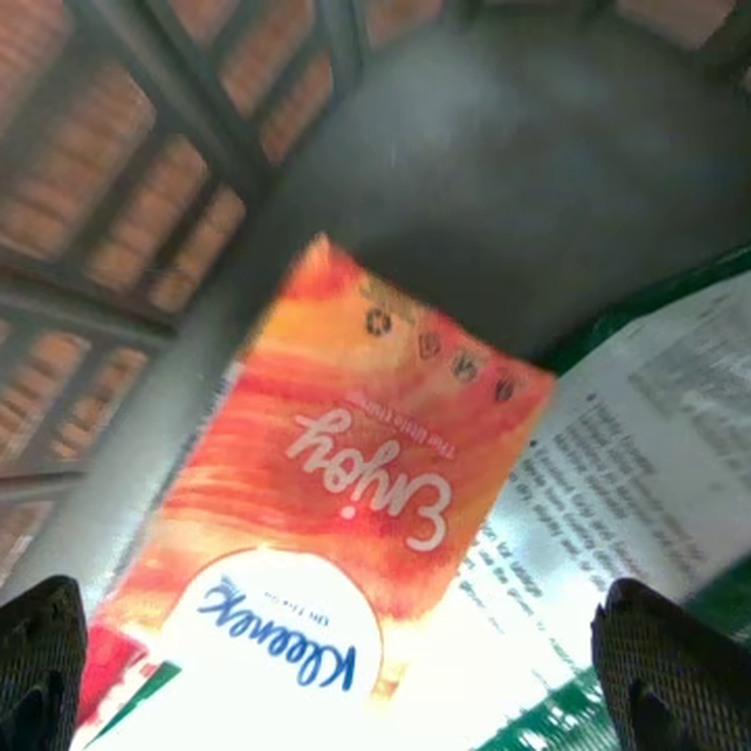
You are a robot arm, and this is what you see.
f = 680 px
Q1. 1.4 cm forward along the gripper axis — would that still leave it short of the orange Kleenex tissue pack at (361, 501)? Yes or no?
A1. yes

